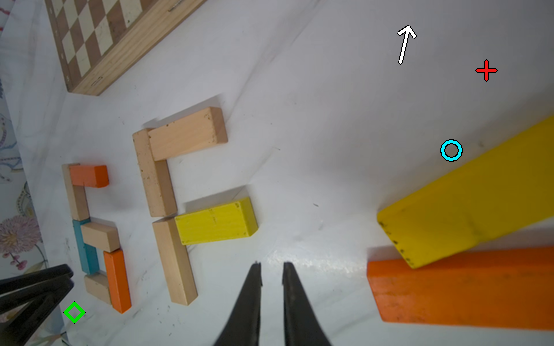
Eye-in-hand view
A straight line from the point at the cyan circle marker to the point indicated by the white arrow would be 2.6 in long.
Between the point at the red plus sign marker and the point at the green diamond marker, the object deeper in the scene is the point at the green diamond marker.
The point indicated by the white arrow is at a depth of 4.1 in.
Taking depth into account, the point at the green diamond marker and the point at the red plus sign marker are 28.0 in apart.
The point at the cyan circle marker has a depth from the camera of 4.1 in.
